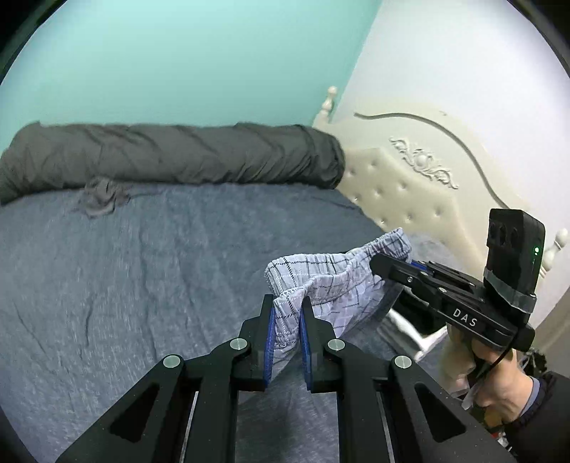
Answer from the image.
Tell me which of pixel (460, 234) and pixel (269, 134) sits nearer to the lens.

pixel (460, 234)

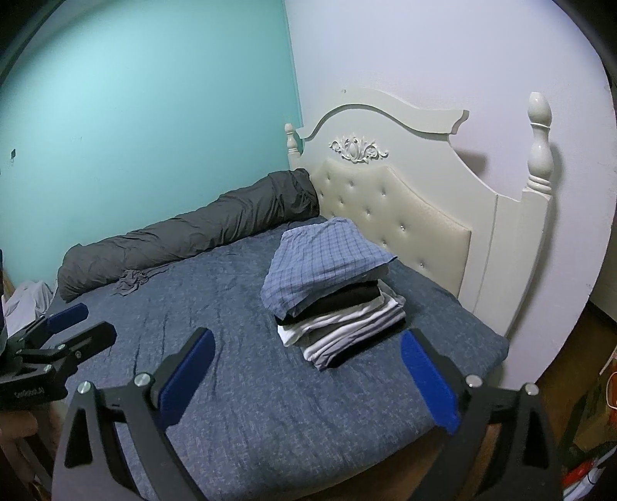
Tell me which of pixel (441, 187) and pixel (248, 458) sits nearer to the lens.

pixel (248, 458)

